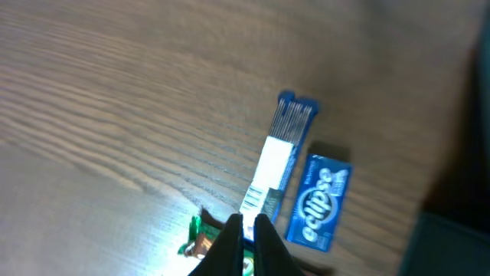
1. If you pan a magnifier upward starting at the photo's bottom edge, which of the white-and-blue stick pack located at (276, 165) or the green-ended bar located at (200, 238) does it pass over first?
The green-ended bar.
2. If this photo were mirrored horizontally, would the green-ended bar located at (200, 238) appear to the right or left of the white-and-blue stick pack located at (276, 165)?
Right.
3. Would a block dropped immediately to the image-left of the green-ended bar located at (200, 238) crowd the space between the green-ended bar located at (200, 238) and the white-and-blue stick pack located at (276, 165)?
No.
4. In standard image coordinates, where y grows downward, which of the green-ended bar located at (200, 238) or the white-and-blue stick pack located at (276, 165) has the smaller y value?
The white-and-blue stick pack.
